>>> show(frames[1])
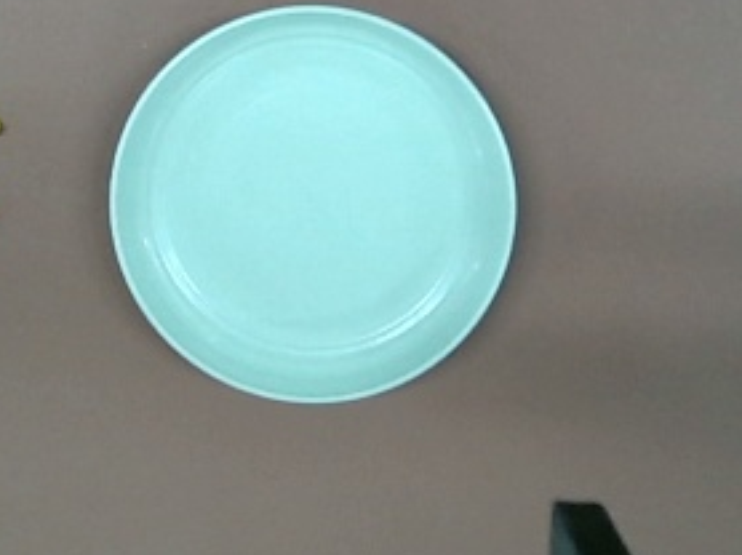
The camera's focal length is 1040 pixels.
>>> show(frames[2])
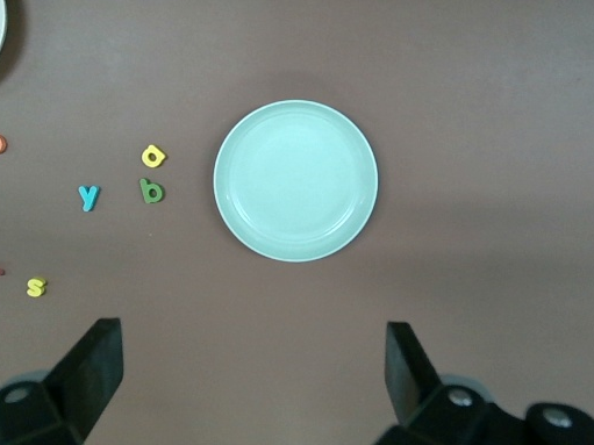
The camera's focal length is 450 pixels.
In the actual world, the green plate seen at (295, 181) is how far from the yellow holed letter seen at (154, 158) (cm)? Around 18.3 cm.
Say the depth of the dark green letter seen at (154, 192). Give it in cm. Around 57.9 cm.
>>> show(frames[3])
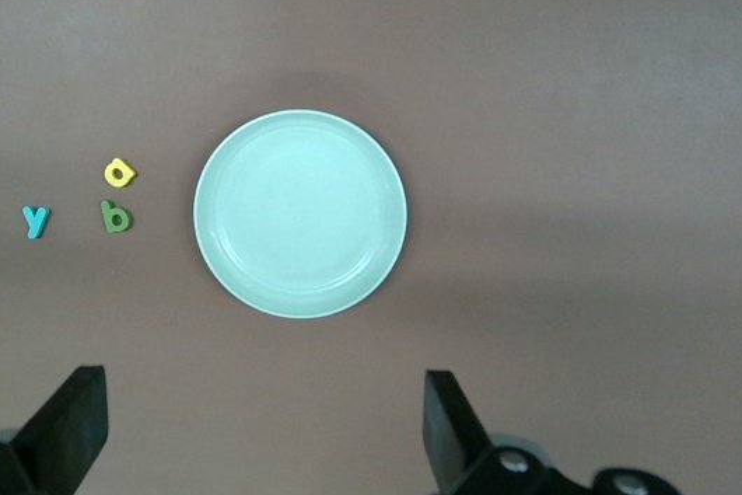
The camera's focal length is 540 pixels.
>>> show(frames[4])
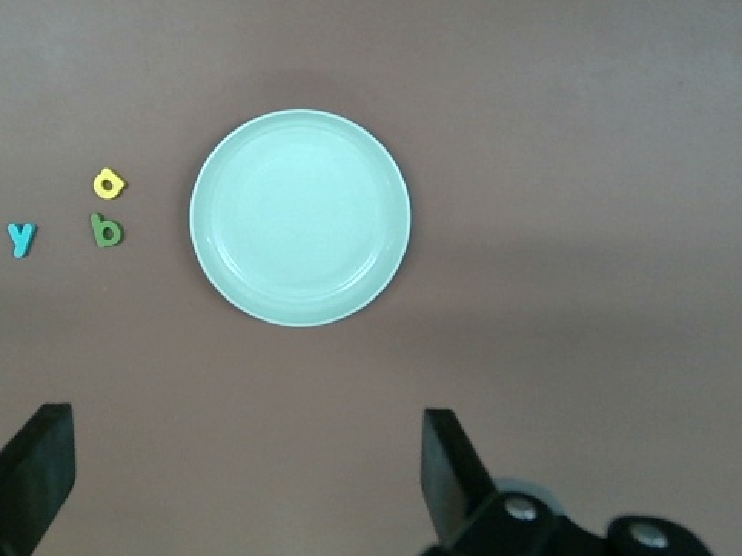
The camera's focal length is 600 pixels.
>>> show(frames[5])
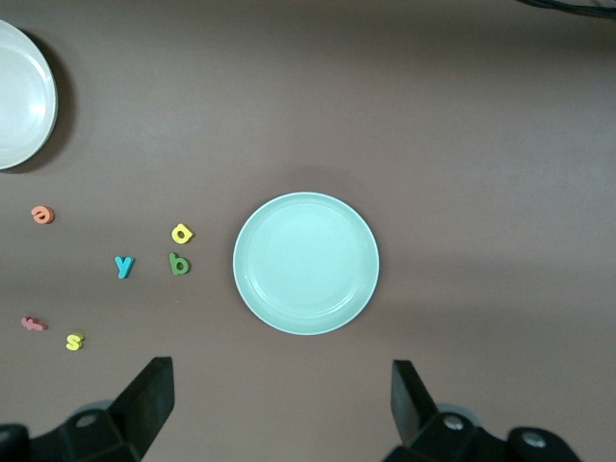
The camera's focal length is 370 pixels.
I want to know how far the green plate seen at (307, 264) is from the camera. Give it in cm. Around 52.7 cm.
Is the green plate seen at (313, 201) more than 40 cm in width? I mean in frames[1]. No.
